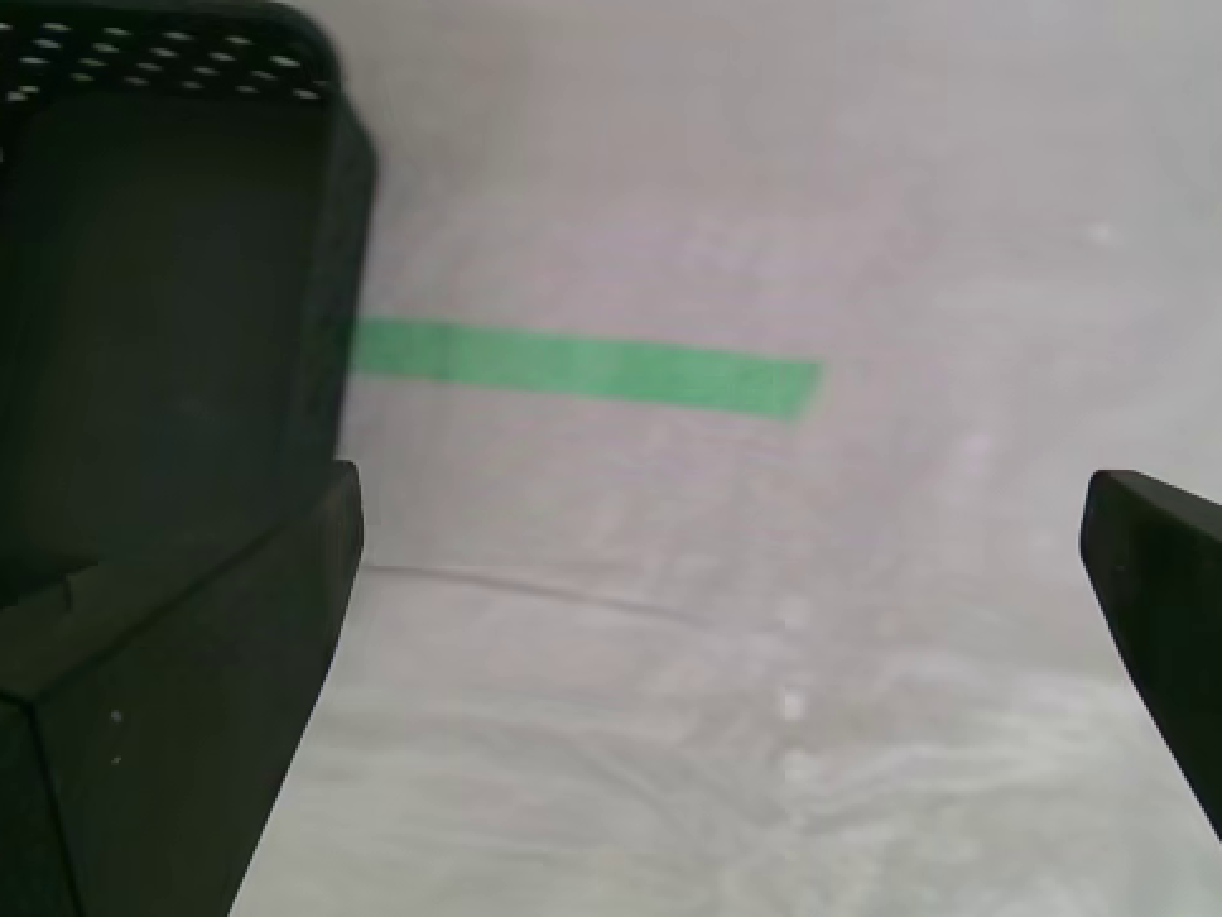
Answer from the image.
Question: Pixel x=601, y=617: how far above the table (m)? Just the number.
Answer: 0.000

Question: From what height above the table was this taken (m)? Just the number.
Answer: 0.307

